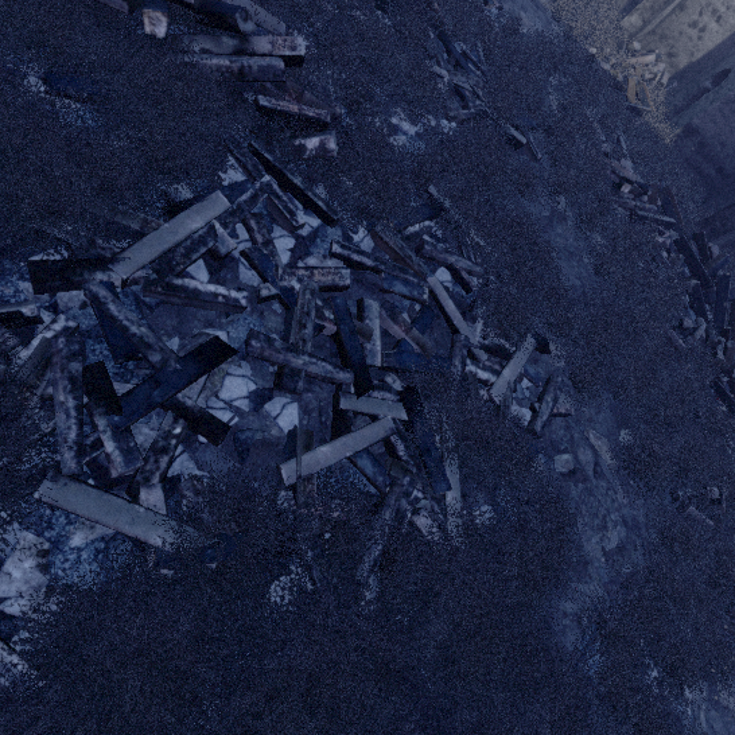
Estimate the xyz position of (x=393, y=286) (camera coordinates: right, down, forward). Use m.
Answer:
(0.32, -1.02, 5.38)

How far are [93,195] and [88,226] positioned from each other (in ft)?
0.96

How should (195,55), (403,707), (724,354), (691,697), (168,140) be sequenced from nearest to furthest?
(403,707) → (168,140) → (195,55) → (691,697) → (724,354)

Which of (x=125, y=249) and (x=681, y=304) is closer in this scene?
(x=125, y=249)

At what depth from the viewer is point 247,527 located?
138 inches

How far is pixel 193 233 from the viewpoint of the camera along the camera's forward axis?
13.6 feet

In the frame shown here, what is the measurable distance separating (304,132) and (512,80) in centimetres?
527

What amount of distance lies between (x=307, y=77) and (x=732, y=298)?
1100cm

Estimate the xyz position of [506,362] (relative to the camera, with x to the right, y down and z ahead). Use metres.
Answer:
(1.92, -0.07, 5.99)

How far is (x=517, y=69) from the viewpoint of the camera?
29.1ft

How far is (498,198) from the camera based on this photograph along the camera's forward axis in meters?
7.33

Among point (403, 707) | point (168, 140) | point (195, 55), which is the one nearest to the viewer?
point (403, 707)

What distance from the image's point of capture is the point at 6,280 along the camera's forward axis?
331 cm

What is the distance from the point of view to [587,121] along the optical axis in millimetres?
10105

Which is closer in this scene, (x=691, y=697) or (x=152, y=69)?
(x=152, y=69)

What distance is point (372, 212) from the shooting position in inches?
208

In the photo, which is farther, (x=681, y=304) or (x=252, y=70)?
(x=681, y=304)

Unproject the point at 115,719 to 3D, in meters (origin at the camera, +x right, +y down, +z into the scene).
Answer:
(-1.53, 2.13, 2.58)

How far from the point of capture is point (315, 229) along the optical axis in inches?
204

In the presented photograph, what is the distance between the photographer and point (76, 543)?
3.03m

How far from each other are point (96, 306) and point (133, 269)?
17.6 inches

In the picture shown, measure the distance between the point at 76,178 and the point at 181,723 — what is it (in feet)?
14.4

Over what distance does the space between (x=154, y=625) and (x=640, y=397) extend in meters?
7.29
